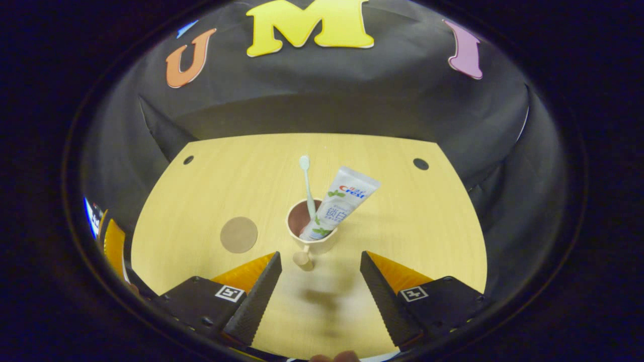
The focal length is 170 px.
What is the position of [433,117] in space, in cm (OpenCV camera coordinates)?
(36.1, -25.2, 38.7)

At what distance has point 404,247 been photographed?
0.916 feet

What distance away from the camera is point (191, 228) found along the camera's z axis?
293mm

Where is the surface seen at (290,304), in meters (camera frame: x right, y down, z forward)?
(-0.059, 0.244, 0.208)

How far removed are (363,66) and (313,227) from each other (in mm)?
435

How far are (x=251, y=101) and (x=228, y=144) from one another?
0.688ft

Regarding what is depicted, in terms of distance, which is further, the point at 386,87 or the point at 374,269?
the point at 386,87

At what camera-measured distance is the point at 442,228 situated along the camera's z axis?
11.66 inches

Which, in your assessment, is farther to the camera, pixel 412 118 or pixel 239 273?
pixel 412 118

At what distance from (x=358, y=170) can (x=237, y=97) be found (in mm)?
462

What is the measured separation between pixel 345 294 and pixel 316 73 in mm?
573

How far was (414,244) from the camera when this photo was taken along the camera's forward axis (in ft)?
0.923

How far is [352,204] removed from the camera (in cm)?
17.7

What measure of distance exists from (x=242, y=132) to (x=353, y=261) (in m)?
0.593

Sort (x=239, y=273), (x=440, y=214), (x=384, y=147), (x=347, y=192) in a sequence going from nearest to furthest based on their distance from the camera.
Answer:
(x=239, y=273), (x=347, y=192), (x=440, y=214), (x=384, y=147)

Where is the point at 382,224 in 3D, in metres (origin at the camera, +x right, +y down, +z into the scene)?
(0.126, 0.095, 0.317)

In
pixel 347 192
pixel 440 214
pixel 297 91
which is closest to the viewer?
pixel 347 192

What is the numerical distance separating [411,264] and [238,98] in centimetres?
68.5

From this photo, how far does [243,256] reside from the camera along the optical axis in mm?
267

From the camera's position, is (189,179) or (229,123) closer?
(189,179)

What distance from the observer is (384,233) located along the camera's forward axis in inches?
11.98

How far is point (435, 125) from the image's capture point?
413mm

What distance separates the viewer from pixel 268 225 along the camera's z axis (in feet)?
1.034
